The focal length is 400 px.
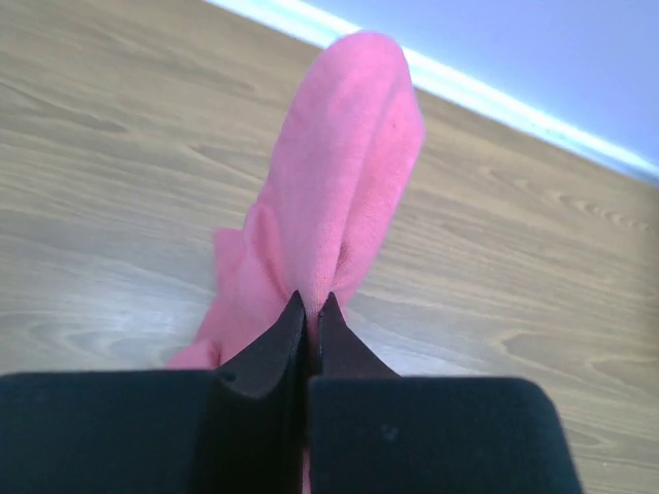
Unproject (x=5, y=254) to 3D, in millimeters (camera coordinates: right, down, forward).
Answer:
(-229, 2, 280)

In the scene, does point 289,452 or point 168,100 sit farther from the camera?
point 168,100

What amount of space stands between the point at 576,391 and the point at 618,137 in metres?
0.300

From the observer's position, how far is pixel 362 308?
34.7cm

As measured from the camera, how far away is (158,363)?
293 millimetres

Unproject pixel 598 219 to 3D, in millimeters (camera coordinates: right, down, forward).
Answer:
(300, -36, 449)

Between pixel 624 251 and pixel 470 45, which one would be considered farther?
pixel 624 251

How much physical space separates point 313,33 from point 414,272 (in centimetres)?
25.1

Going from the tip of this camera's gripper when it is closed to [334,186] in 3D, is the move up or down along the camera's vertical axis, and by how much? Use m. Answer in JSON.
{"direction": "up", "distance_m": 0.041}

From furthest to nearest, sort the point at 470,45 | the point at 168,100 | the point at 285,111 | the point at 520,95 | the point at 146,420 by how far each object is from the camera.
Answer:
the point at 520,95 → the point at 470,45 → the point at 285,111 → the point at 168,100 → the point at 146,420

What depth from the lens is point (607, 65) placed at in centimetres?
38.4

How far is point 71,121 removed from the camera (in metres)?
0.311

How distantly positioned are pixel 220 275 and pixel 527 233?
1.015 feet

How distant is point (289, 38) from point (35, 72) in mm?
214

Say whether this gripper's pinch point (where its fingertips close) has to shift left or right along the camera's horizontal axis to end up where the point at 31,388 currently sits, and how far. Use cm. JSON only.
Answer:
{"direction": "left", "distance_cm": 1.9}

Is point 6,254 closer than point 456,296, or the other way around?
point 6,254

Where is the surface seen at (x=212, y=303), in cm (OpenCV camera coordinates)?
(-9.2, 4.0, 31.2)

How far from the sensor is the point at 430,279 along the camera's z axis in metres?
0.372

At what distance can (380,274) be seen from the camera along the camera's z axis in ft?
1.176

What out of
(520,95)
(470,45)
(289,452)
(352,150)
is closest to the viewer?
(289,452)

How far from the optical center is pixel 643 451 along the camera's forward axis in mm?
401

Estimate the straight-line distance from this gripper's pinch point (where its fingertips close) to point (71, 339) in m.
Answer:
0.224

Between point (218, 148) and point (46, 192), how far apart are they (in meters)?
0.131

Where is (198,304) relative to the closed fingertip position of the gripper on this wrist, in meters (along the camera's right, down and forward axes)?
(-0.097, 0.021, 0.160)

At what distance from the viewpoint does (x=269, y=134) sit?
356mm

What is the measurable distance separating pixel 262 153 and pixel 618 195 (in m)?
0.413

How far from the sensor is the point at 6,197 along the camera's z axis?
0.287 meters
